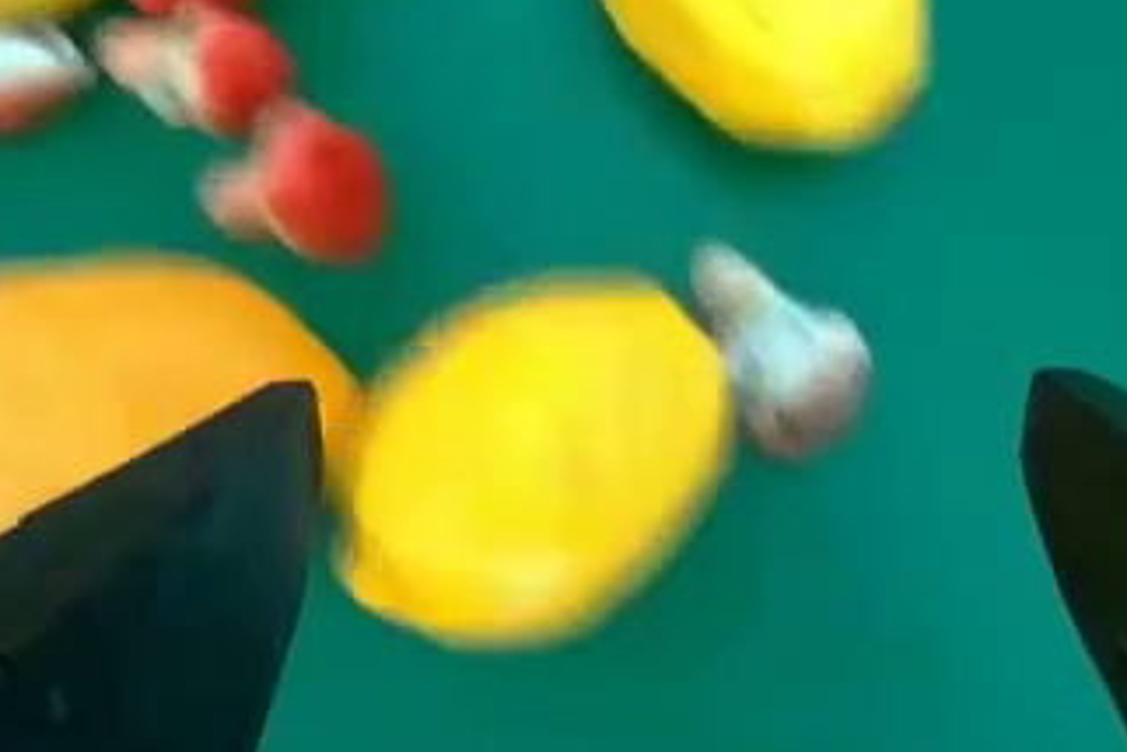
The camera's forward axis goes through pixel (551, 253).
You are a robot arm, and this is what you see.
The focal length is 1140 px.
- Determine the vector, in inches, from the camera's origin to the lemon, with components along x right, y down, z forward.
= (-0.1, 1.3, 7.4)
